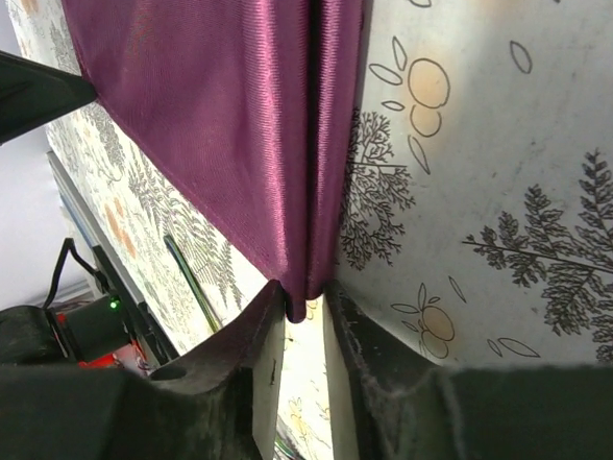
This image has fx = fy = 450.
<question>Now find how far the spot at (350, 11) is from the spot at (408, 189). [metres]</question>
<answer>About 0.042 metres</answer>
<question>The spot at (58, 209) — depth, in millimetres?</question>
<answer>About 735 millimetres</answer>
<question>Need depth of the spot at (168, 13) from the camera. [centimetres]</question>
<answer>About 16.0 centimetres</answer>
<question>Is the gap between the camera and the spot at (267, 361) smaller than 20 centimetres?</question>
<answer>Yes</answer>
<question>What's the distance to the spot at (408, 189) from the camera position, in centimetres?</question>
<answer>About 10.8 centimetres</answer>
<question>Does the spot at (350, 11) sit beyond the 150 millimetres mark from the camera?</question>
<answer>No</answer>
